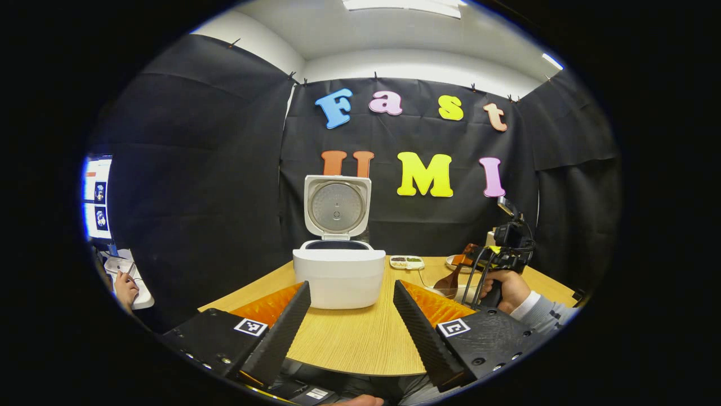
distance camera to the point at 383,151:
1023 millimeters.
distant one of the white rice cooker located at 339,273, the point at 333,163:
The point at 333,163.
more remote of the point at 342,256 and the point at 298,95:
The point at 298,95.
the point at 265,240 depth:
931 millimeters.
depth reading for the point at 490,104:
840 millimeters.
